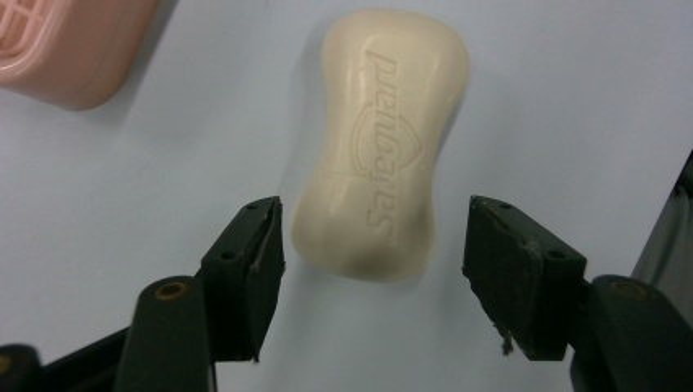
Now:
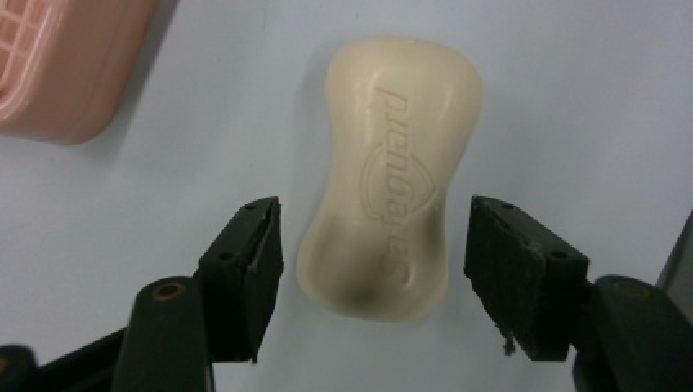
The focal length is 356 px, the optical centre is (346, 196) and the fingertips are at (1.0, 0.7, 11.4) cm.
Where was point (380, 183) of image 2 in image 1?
[369, 141]
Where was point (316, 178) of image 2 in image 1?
[311, 147]
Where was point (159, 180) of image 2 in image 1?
[162, 146]
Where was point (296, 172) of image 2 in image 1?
[292, 141]
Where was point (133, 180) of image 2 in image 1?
[137, 146]
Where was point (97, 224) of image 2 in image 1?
[100, 189]
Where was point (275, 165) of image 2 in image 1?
[273, 135]
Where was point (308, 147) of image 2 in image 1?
[304, 118]
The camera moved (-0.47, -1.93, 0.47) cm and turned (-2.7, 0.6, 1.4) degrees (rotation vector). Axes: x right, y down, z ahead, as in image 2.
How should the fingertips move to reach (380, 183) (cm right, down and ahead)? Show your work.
Same point in image 1: (369, 141)
Lens distortion: small
With the camera's turn undone = (369, 141) rotated by (2.7, -0.6, -1.4) degrees = (364, 123)
Parallax in y = 123 - 183 = -60 px
Pixels from centre = 123 - 196 = -73 px
Depth = (focal length · move down - pixels from centre · move ahead) / parallax = (356 · (-1.93) - (-73) · 0.47) / (-60) = (-687.08 - (-34.31)) / (-60) = -652.77 / (-60) = 10.9 cm
Right of the camera = (x - centre x) · depth / focal length = (380 - 346) · 10.9 / 356 = 1.0 cm
Down from the camera = (y - centre y) · depth / focal length = (183 - 196) · 10.9 / 356 = -0.4 cm
From the fingertips = (right, down, depth) - fingertips = (1.0, -0.4, 10.9) - (1.0, 0.7, 11.4) = (0.0, -1.1, -0.5) cm
Between the fingers? maybe
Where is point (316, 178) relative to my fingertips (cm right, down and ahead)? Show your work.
Same point in image 1: (311, 147)
Lens distortion: small
With the camera's turn undone = (311, 147) rotated by (2.7, -0.6, -1.4) degrees = (306, 131)
Parallax in y = 131 - 178 = -47 px
Pixels from centre = 131 - 196 = -65 px
Depth = (focal length · move down - pixels from centre · move ahead) / parallax = (356 · (-1.93) - (-65) · 0.47) / (-47) = (-687.08 - (-30.55)) / (-47) = -656.53 / (-47) = 14.0 cm
Right of the camera = (x - centre x) · depth / focal length = (316 - 346) · 14.0 / 356 = -1.2 cm
Down from the camera = (y - centre y) · depth / focal length = (178 - 196) · 14.0 / 356 = -0.7 cm
From the fingertips = (right, down, depth) - fingertips = (-1.2, -0.7, 14.0) - (1.0, 0.7, 11.4) = (-2.2, -1.4, 2.6) cm
Between the fingers? no
